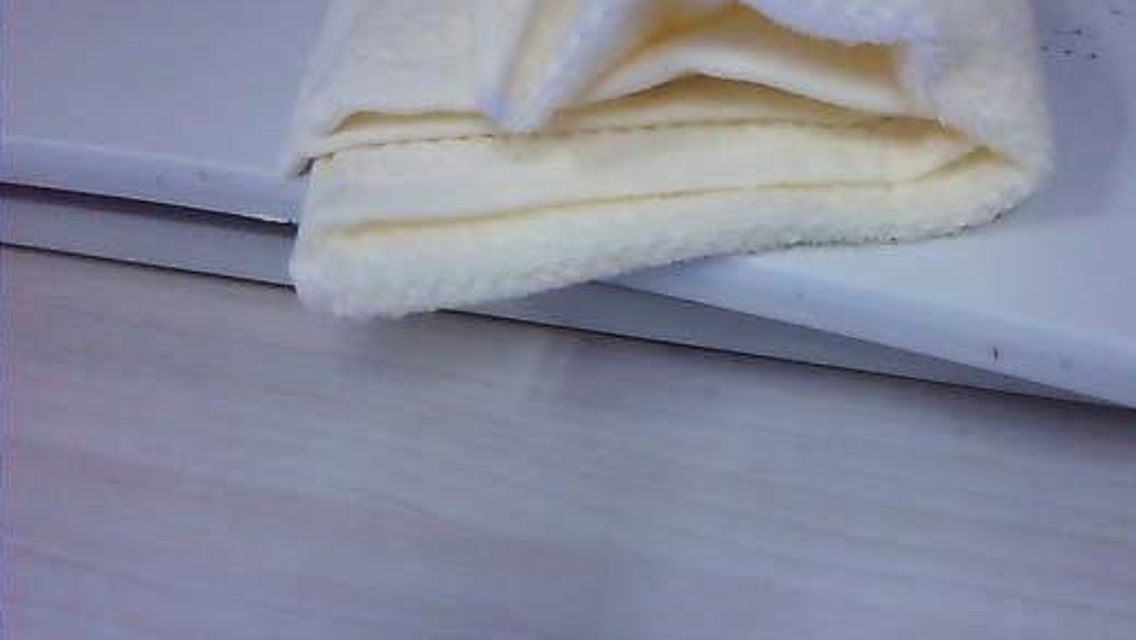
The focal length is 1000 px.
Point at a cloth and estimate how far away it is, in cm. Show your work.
Location: (583, 73)
Endpoints: (297, 111), (1026, 4)
Apparent size = sqrt((1026 - 297)^2 + (111 - 4)^2) = 737 px
Physical size ≈ 18.0 cm
Depth = focal length * physical size / apparent size = 1000 * 18.0 / 737 = 24.4 cm
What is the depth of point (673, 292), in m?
0.246
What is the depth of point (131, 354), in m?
0.319
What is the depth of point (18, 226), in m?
0.331
